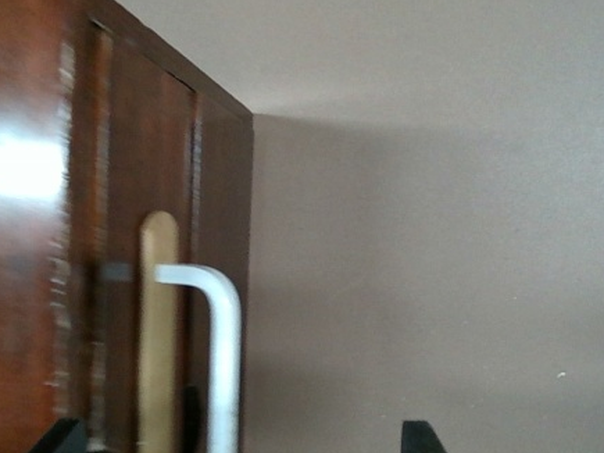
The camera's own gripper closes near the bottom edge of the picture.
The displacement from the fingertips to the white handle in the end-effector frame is 14 millimeters to the left, 45 millimeters up and 45 millimeters forward.
